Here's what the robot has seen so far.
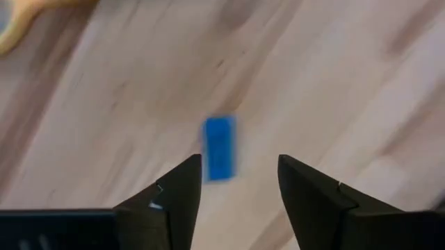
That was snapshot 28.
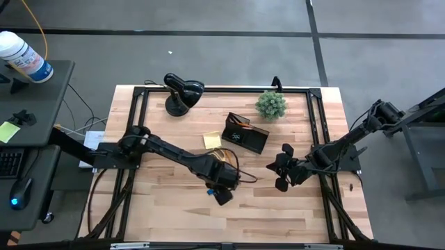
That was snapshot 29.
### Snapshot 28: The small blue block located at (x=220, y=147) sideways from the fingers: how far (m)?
0.013 metres to the left

